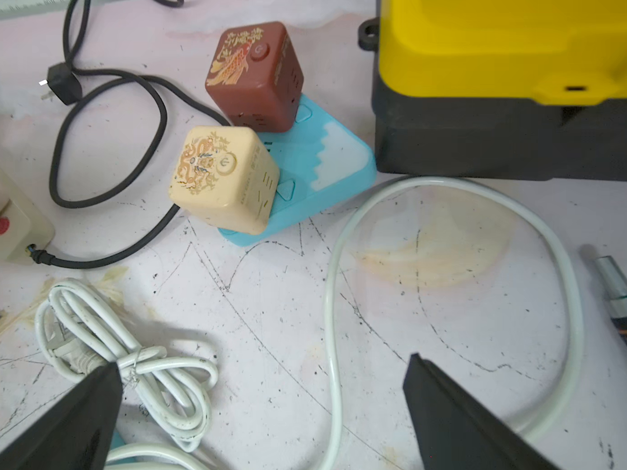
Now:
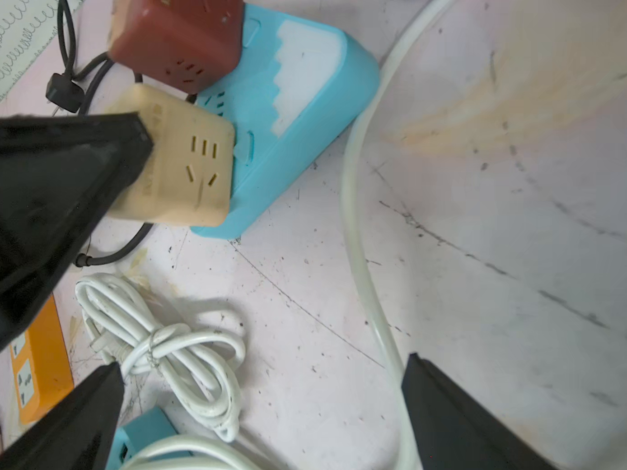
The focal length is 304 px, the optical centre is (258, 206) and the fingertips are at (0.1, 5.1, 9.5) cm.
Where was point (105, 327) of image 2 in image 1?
[74, 334]
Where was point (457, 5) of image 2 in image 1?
[407, 193]
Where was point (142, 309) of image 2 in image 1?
[120, 325]
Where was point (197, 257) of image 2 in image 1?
[184, 290]
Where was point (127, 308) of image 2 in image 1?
[110, 321]
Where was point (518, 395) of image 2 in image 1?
[394, 431]
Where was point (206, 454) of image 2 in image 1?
[167, 460]
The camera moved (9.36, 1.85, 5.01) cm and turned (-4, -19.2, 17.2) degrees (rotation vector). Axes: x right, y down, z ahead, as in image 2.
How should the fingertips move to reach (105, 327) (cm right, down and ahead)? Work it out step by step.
Match in image 1: (74, 334)
Lens distortion: small
Corrected for the turn = (74, 334) rotated by (4, 19.2, -17.2) degrees = (230, 326)
Disparity in x = 230 − 105 = 125 px
Pixels from centre = 230 − 258 = -28 px
Depth = (focal length × move right − pixels from centre × move ahead) ÷ disparity = (304 × 9.36 − (-28) × 5.01) ÷ 125 = (2845.44 − (-140.28)) ÷ 125 = 2985.72 ÷ 125 = 23.9 cm
Right of the camera ≈ -12.1 cm
Down from the camera ≈ 8.9 cm
From the fingertips = (right, down, depth) − fingertips = (-12.1, 8.9, 23.9) − (0.1, 5.1, 9.5) = (-12.2, 3.8, 14.4) cm
Between the fingers? no
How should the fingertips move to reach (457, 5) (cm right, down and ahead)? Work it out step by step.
Match in image 1: (407, 193)
Lens distortion: small
Corrected for the turn = (407, 193) rotated by (4, 19.2, -17.2) degrees = (548, 91)
Disparity in x = 548 − 457 = 91 px
Pixels from centre = 548 − 258 = 290 px
Depth = (focal length × move right − pixels from centre × move ahead) ÷ disparity = (304 × 9.36 − 290 × 5.01) ÷ 91 = (2845.44 − 1452.9) ÷ 91 = 1392.54 ÷ 91 = 15.3 cm
Right of the camera ≈ 10.0 cm
Down from the camera ≈ -9.4 cm
From the fingertips = (right, down, depth) − fingertips = (10.0, -9.4, 15.3) − (0.1, 5.1, 9.5) = (9.9, -14.5, 5.8) cm
Between the fingers? no
